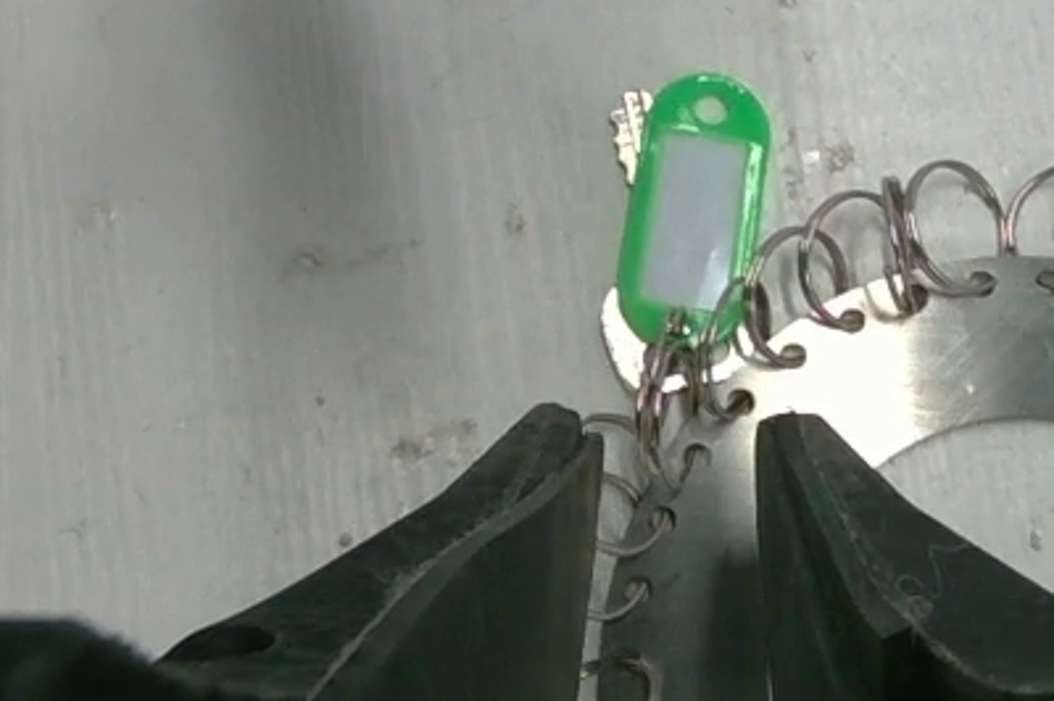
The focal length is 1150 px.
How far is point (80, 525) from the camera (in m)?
0.185
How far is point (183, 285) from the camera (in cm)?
19.3
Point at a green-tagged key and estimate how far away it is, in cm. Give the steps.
Location: (707, 130)
Edge pixels: (675, 317), (720, 76)
Apparent span = √((720 - 675)² + (317 - 76)²) = 245 px
True span ≈ 4.3 cm
Depth = focal length × true span / apparent span = 1150 × 4.3 / 245 = 20.2 cm
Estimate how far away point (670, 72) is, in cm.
20.1
